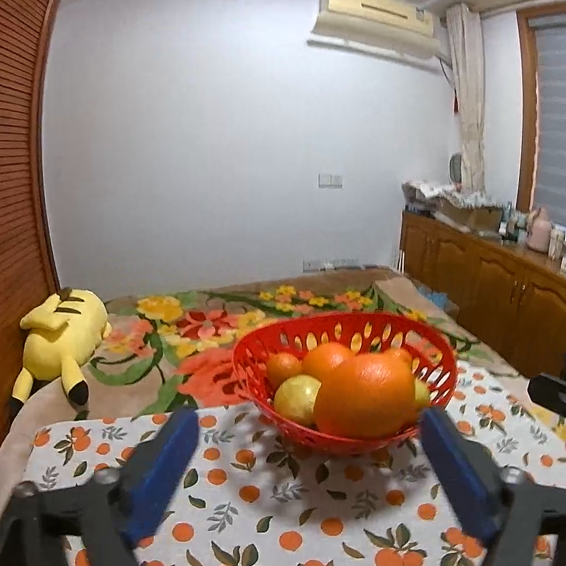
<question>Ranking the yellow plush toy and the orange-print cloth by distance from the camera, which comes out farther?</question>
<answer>The yellow plush toy</answer>
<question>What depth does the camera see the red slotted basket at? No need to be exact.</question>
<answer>17in</answer>
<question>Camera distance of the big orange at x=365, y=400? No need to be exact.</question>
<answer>10in</answer>
